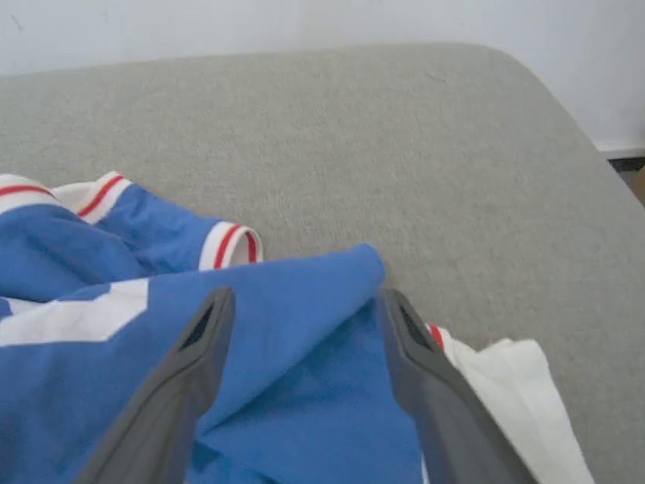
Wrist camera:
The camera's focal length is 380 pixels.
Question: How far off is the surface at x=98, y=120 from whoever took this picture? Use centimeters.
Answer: about 29.5 cm

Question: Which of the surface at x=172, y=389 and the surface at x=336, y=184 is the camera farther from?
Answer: the surface at x=336, y=184

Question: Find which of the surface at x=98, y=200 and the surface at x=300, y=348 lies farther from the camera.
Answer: the surface at x=98, y=200

